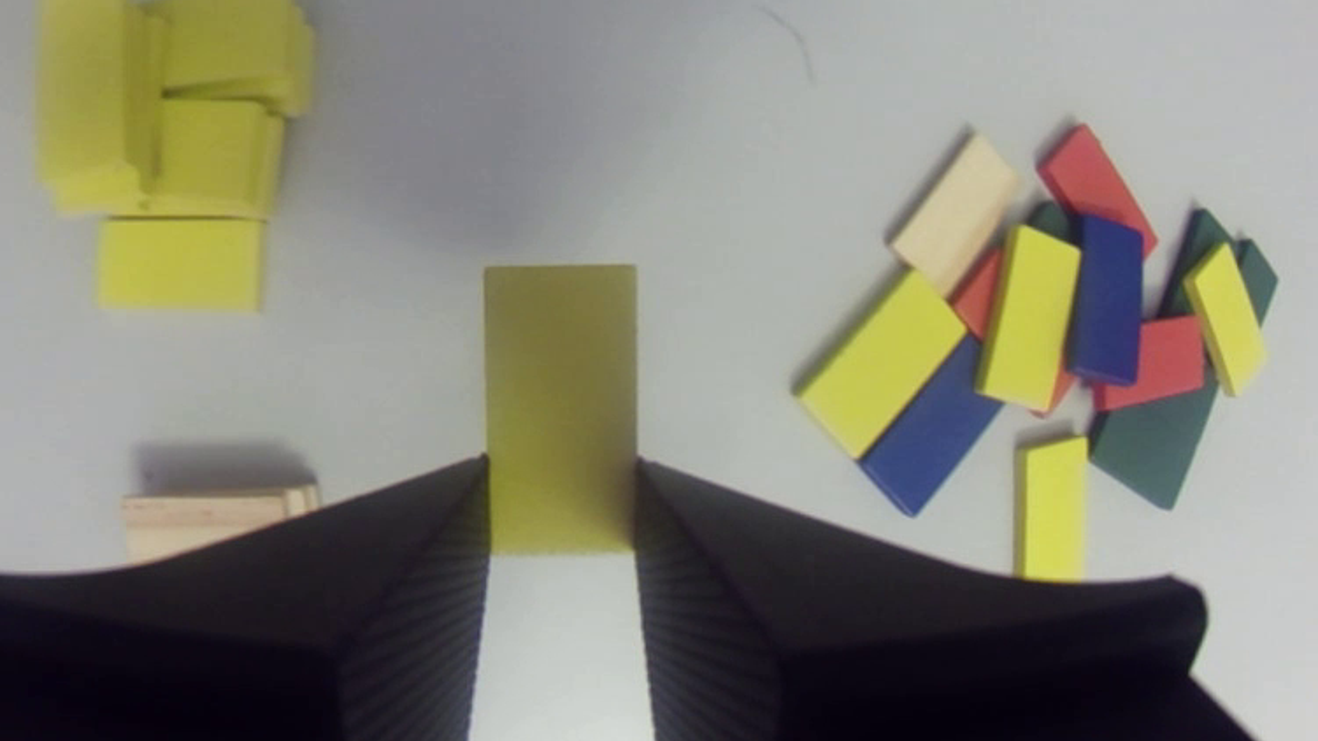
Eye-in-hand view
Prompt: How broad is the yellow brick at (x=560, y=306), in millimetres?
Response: 23 millimetres

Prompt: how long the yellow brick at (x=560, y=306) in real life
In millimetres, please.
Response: 46 millimetres

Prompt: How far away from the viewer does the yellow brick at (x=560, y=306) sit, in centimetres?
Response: 12.4 centimetres

